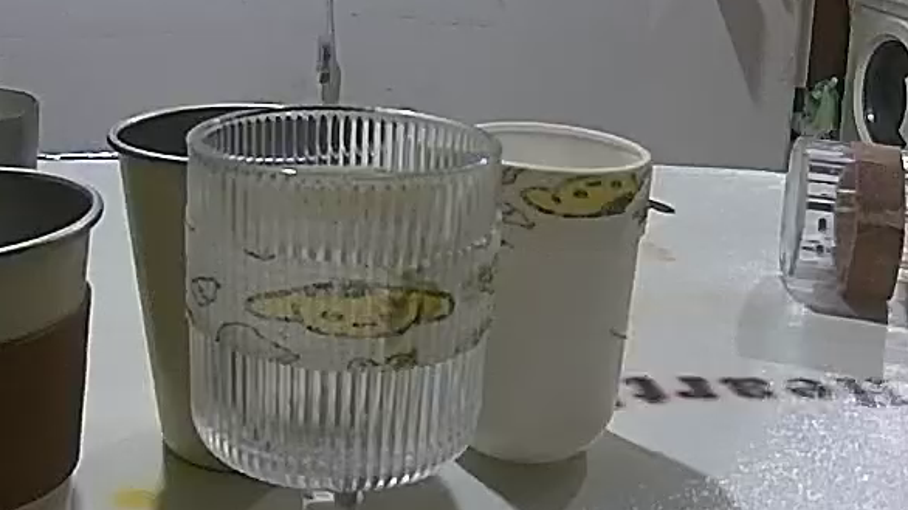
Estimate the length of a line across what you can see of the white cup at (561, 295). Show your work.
True size ≈ 10.5 cm
Endpoints: (557, 460), (567, 127)
Apparent size = √((567 - 557)² + (460 - 127)²) = 333 px
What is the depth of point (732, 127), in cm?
129.8
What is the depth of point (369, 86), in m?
1.282
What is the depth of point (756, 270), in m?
0.551
